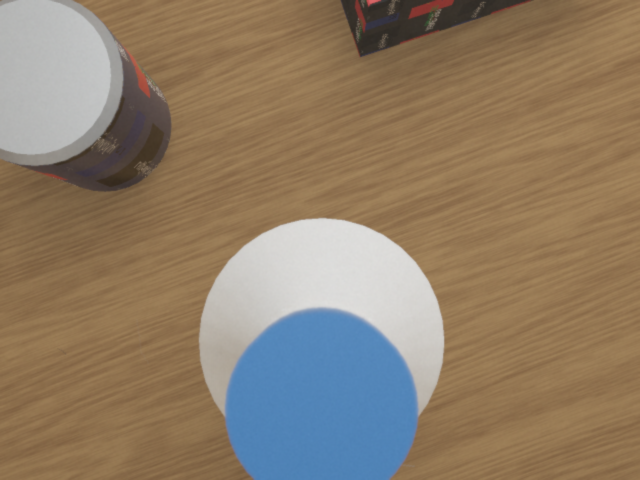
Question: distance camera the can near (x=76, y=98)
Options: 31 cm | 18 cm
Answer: 31 cm

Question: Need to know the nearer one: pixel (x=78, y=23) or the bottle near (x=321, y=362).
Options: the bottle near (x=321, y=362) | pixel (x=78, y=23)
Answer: the bottle near (x=321, y=362)

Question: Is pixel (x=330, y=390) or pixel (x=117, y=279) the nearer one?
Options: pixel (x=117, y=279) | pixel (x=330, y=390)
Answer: pixel (x=330, y=390)

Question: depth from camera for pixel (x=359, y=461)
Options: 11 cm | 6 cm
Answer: 11 cm

